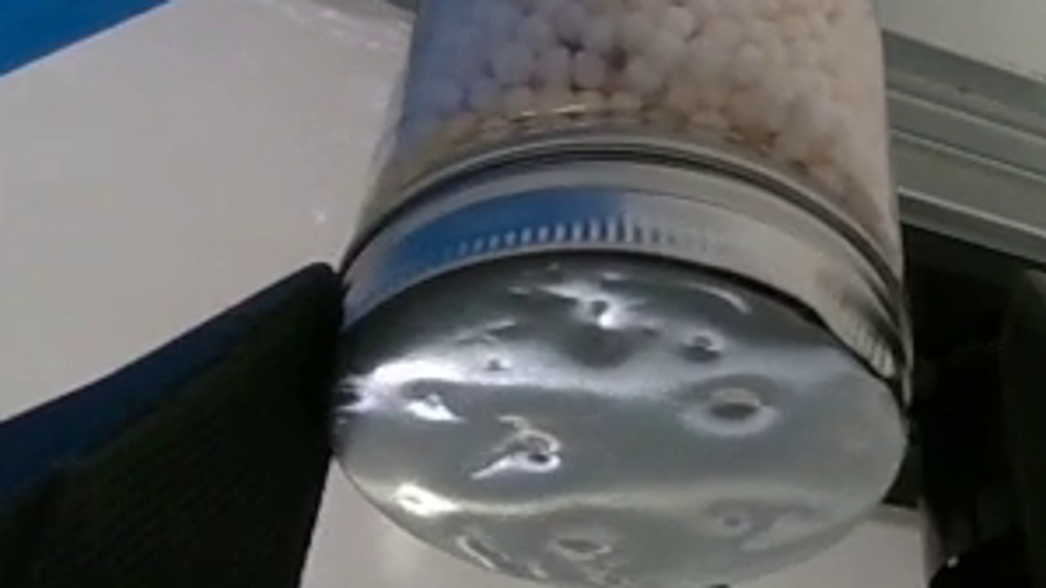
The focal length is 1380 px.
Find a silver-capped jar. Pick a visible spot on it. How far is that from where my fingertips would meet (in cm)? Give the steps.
Where the fingertips would meet: at (673, 299), depth: about 14.9 cm
Silver-capped jar: at (627, 351), depth: about 12.1 cm
Forward = object depth - fingertip depth = 12.1 - 14.9 = -2.8 cm
Right of the fingertips: about -0.3 cm
Down from the fingertips: about 0.1 cm
Distance = sqrt(forward^2 + right^2 + down^2) = sqrt((-2.8)^2 + (-0.3)^2 + 0.1^2) = 2.8 cm
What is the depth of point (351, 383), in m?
0.126
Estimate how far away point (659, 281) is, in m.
0.116
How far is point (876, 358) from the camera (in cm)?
12.4
